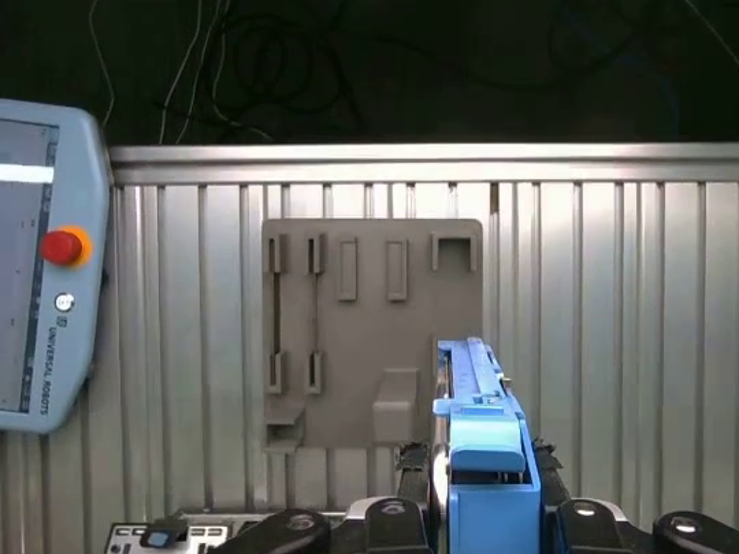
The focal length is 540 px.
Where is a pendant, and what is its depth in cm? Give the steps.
Position in the image: (41, 281)
Endpoints: (56, 107), (56, 428)
Span in the image = 428 - 107 = 321 px
True span ≈ 28.7 cm
Distance = focal length × true span / span in the image = 540 × 28.7 / 321 = 48.3 cm
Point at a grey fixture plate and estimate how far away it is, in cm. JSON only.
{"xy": [363, 322], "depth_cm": 50.8}
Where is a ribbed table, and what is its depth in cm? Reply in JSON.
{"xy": [684, 337], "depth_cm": 51.9}
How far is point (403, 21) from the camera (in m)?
1.30
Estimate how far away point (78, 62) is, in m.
1.34
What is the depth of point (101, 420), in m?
0.52
